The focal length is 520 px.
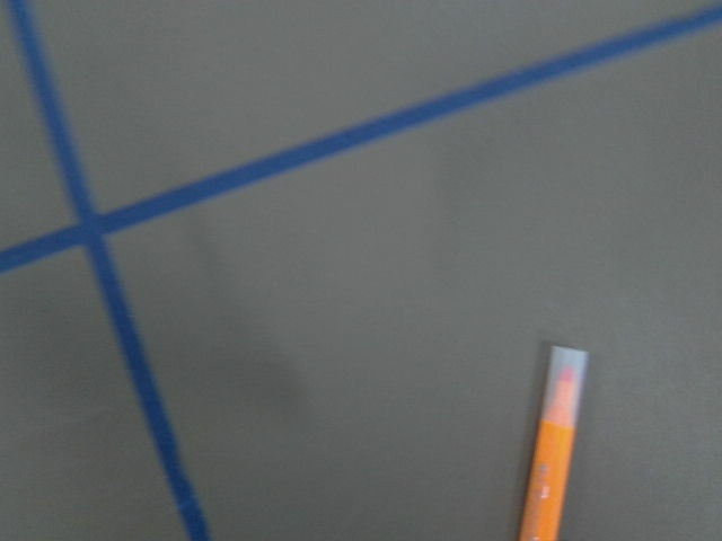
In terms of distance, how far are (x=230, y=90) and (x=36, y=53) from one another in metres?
0.099

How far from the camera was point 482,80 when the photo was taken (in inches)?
11.19

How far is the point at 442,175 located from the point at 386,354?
10.0cm

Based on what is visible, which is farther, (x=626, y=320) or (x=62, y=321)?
(x=626, y=320)

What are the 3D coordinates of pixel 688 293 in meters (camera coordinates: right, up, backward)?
(0.182, -0.012, -0.290)

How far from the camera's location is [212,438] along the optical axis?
0.266 metres

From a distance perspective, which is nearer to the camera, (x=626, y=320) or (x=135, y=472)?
(x=135, y=472)

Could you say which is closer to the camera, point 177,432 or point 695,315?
point 177,432

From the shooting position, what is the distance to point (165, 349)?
0.870ft

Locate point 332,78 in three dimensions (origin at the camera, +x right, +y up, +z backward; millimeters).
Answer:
(-15, 103, -278)

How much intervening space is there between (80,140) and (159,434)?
6.08 inches

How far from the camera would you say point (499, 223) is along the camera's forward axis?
0.282 metres

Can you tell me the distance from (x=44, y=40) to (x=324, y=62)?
0.469 ft

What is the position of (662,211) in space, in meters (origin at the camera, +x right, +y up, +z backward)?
(0.167, 0.034, -0.290)

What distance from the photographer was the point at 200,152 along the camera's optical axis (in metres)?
0.270

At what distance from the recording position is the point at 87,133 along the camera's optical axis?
0.266 meters

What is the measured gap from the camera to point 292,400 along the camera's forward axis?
0.270 metres

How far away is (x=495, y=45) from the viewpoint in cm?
28.6

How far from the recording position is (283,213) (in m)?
0.273

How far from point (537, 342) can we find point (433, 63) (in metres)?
0.160

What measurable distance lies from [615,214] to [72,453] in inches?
12.19
